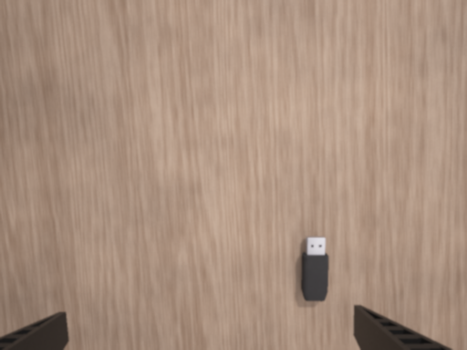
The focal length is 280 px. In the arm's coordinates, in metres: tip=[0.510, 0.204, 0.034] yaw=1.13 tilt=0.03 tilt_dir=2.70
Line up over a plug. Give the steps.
Plug: pixel (315, 270)
Going straight down, the gripper lands at: (222, 235)
Error right in the picture ≈ 0.062 m
Error up in the picture ≈ -0.023 m
Picture right, in the arm's axes = (cos(yaw), sin(yaw)) = (cos(1.13), sin(1.13)) = (0.427, 0.904)
Picture up, in the arm's axes = (-sin(yaw), cos(yaw)) = (-0.904, 0.427)
Move = error right × picture right + error up × picture up = 0.062 × (0.427, 0.904) + (-0.023) × (-0.904, 0.427) = (0.047, 0.046) m
New position = tip + move = (0.510, 0.204) + (0.047, 0.046) = (0.557, 0.250) m
Length of the move = √(0.047² + 0.046²) = 0.066 m
Already lined up (within 0.02 m)? 0.066 ≥ 0.02, so no
